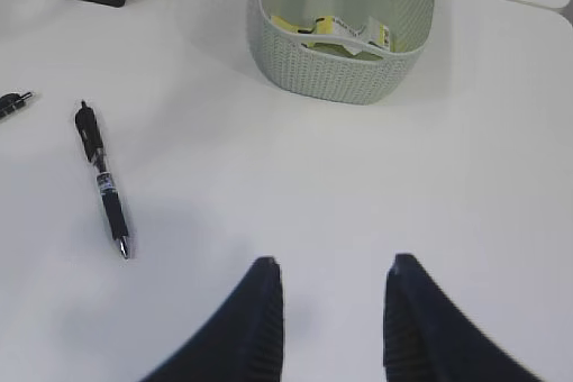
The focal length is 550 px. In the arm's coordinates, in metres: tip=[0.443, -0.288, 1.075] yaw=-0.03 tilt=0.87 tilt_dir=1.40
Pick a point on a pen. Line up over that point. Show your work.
Pen: at (85, 121)
Going straight down, the gripper lands at: (251, 372)
Gap right in the image: about -0.144 m
Gap up in the image: about 0.193 m
Image right, in the arm's axes = (cos(yaw), sin(yaw)) = (cos(-0.03), sin(-0.03)) = (1.000, -0.030)
Image up, in the arm's axes = (-sin(yaw), cos(yaw)) = (0.030, 1.000)
Move = gap right * image right + gap up * image up = -0.144 * (1.000, -0.030) + 0.193 * (0.030, 1.000) = (-0.138, 0.197) m
New position = tip + move = (0.443, -0.288) + (-0.138, 0.197) = (0.305, -0.091) m
Distance to move = sqrt((-0.138)^2 + 0.197^2) = 0.241 m
Already lined up (within 0.02 m)? 0.241 >= 0.02, so no
